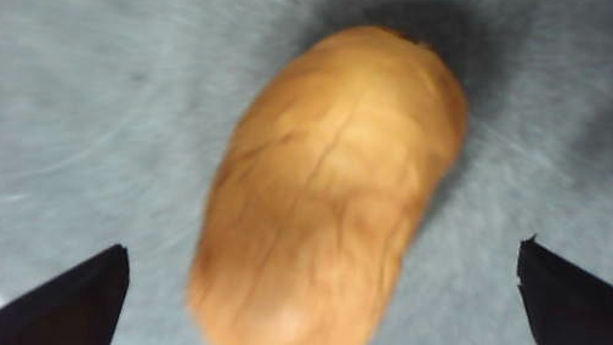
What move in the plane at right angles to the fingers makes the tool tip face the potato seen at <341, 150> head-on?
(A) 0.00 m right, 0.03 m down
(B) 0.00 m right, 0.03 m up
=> B
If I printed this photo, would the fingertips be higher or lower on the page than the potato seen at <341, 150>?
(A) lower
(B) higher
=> A
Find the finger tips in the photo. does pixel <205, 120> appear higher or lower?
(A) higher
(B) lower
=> A
